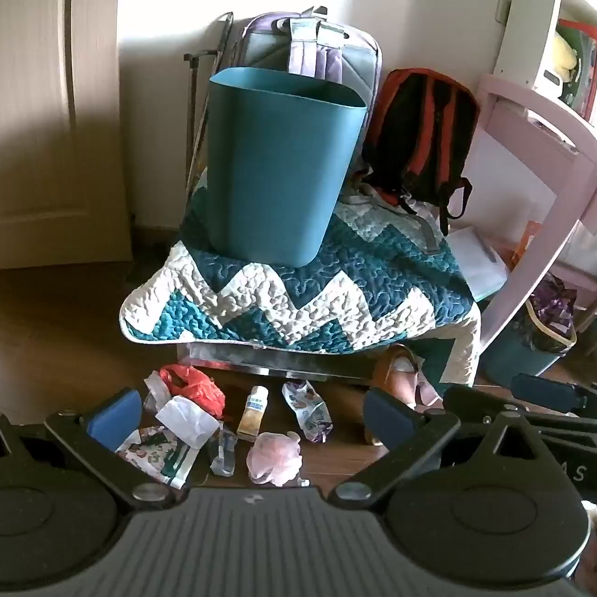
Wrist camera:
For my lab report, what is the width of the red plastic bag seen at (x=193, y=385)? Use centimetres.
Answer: 7.2
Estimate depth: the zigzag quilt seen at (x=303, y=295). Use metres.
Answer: 0.577
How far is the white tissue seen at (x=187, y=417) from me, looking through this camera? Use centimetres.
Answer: 72.4
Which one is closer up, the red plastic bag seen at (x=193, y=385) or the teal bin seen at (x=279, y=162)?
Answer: teal bin
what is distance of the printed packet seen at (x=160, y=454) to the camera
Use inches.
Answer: 26.7
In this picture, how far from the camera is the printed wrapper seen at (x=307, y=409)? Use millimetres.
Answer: 792
